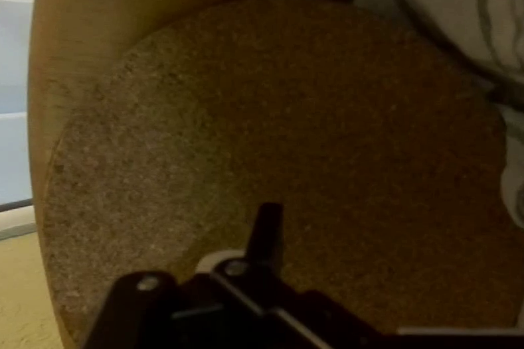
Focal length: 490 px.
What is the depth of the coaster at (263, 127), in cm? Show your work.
Actual size: about 16.9 cm
Edges: (49, 180), (503, 156)
Size in pixels = sqrt((503 - 49)^2 + (180 - 156)^2) = 455 px
Depth = focal length * actual size / size in pixels = 490 * 16.9 / 455 = 18.2 cm
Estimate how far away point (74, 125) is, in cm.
17.1
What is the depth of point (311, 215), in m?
0.186
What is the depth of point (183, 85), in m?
0.174
